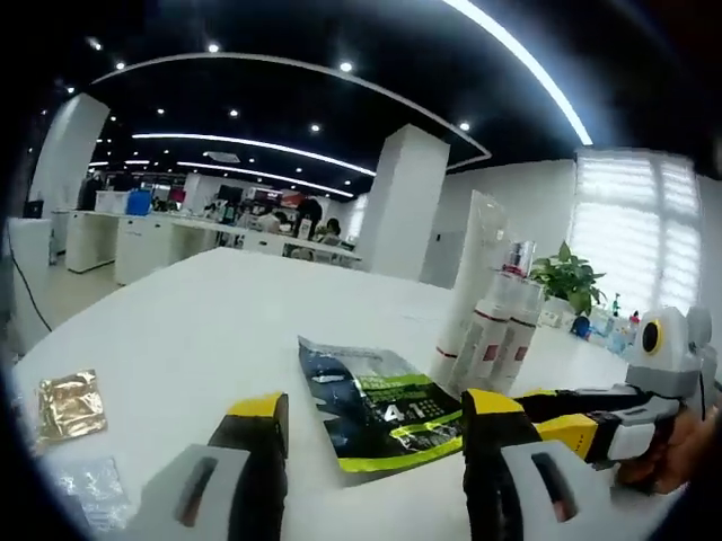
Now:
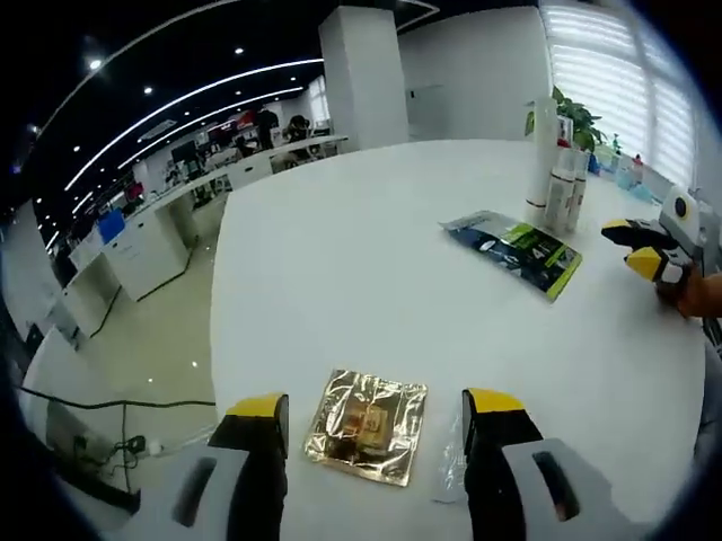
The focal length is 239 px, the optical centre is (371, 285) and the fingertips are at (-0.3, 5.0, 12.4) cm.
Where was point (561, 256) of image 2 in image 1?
[439, 427]
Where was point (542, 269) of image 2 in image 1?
[379, 437]
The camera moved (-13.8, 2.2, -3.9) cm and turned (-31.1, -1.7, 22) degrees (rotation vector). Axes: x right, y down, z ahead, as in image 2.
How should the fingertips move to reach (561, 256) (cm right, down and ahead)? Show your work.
In image 1: (439, 427)
Lens distortion: too large to triangulate
Depth ≈ 19.7 cm
Right of the camera ≈ 20.5 cm
Down from the camera ≈ -3.2 cm
Offset = (right, down, depth) − fingertips = (20.5, -3.2, 19.7) − (-0.3, 5.0, 12.4) = (20.8, -8.2, 7.3) cm
If I closed now, would that point be between the fingertips? no
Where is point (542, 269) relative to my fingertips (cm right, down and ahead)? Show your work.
In image 1: (379, 437)
Lens distortion: too large to triangulate
Depth ≈ 18.5 cm
Right of the camera ≈ 16.2 cm
Down from the camera ≈ -1.5 cm
Offset = (right, down, depth) − fingertips = (16.2, -1.5, 18.5) − (-0.3, 5.0, 12.4) = (16.5, -6.5, 6.1) cm
If I closed now, would that point be between the fingertips? no
